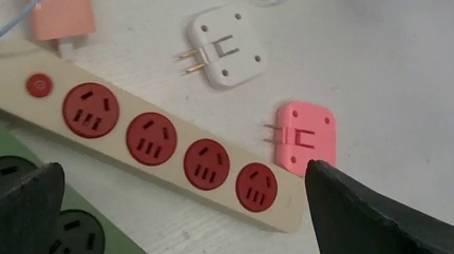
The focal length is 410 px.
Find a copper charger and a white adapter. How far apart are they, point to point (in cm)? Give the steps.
Copper charger: pixel (59, 6), depth ≈ 26.9 cm
White adapter: pixel (223, 46), depth ≈ 33.7 cm
Difference across the image ≈ 11.1 cm
Depth difference = 33.7 - 26.9 = 6.8 cm
Total distance = √(difference across the image² + depth difference²) = √(11.1² + 6.8²) = 13.0 cm
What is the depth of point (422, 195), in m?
0.429
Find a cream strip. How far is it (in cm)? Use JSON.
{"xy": [149, 143], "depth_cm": 27.8}
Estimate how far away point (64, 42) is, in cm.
28.5
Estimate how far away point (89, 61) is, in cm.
30.2
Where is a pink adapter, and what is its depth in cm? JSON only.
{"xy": [305, 138], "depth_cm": 35.6}
